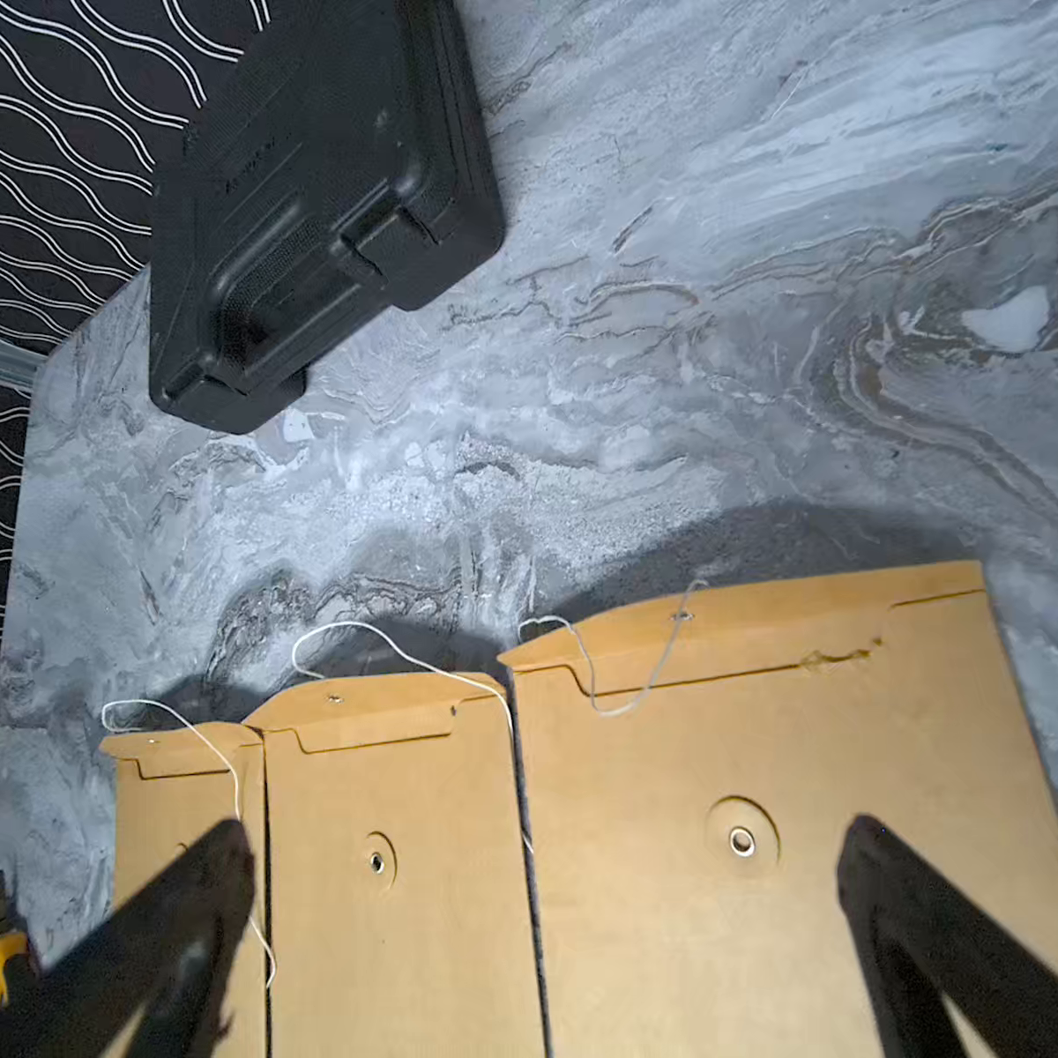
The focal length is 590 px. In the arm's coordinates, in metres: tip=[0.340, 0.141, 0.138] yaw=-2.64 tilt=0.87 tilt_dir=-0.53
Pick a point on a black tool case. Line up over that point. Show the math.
Black tool case: at (326, 196)
Spot straight below the gripper: (751, 766)
Offset right in the picture ~ -0.163 m
Offset up in the picture ~ 0.234 m
Picture right, in the arm's axes = (cos(yaw), sin(yaw)) = (cos(-2.64), sin(-2.64)) = (-0.877, -0.481)
Picture up, in the arm's axes = (-sin(yaw), cos(yaw)) = (0.481, -0.877)
Move = offset right * picture right + offset up * picture up = -0.163 * (-0.877, -0.481) + 0.234 * (0.481, -0.877) = (0.256, -0.127) m
Goal = tip + move = (0.340, 0.141) + (0.256, -0.127) = (0.596, 0.014) m
Distance to move = sqrt(0.256**2 + (-0.127)**2) = 0.286 m
Lined up already (within 0.02 m)? 0.286 >= 0.02, so no
